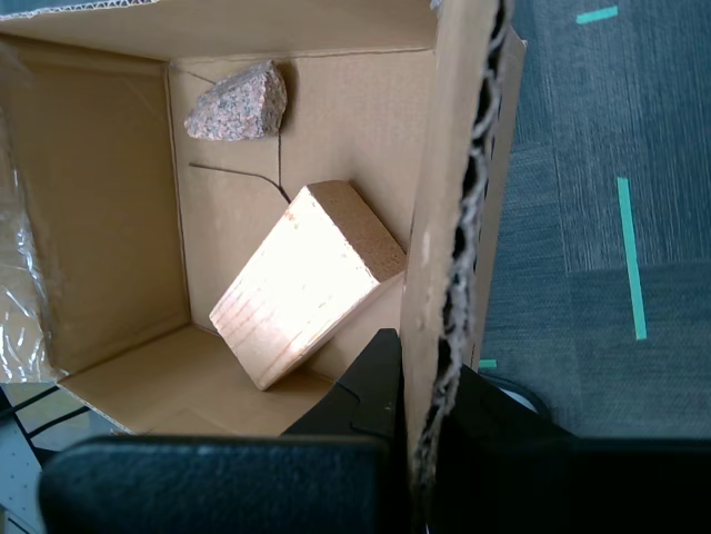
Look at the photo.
<question>How far does the camera sit from point <209, 486>? (in centimetres)</question>
<answer>3.5</answer>
<question>Are the camera and point <138, 452> more than 1 centimeter apart?</question>
<answer>Yes.</answer>
<question>Estimate the distance from the camera to point <288, 473>. (in centimetres)</question>
<answer>3.4</answer>
